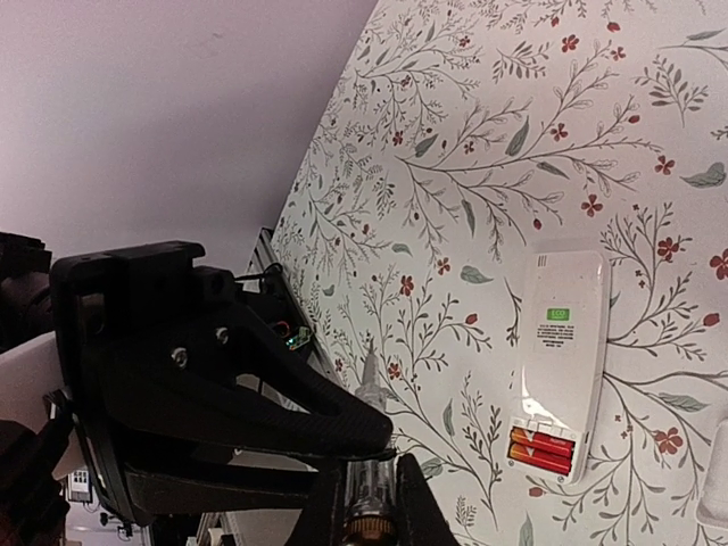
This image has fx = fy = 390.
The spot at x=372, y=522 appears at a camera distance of 6 cm.
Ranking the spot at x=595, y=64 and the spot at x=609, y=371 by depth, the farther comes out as the spot at x=595, y=64.
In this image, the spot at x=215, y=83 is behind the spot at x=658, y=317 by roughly 36 cm.
